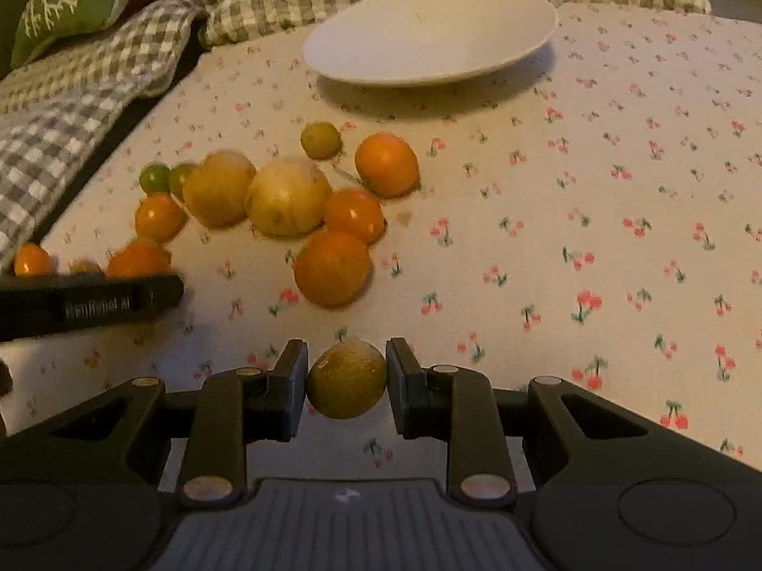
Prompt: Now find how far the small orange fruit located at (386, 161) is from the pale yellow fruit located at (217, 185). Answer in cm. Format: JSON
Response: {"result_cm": 10.3}

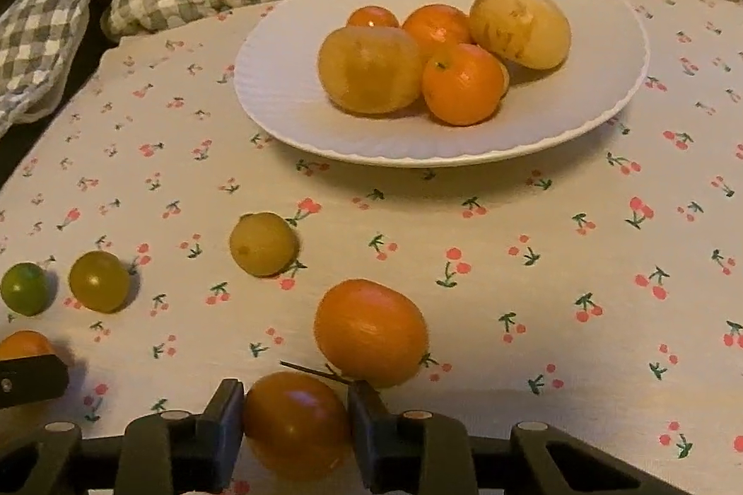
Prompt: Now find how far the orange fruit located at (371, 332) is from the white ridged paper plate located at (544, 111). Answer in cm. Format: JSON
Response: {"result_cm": 12.9}

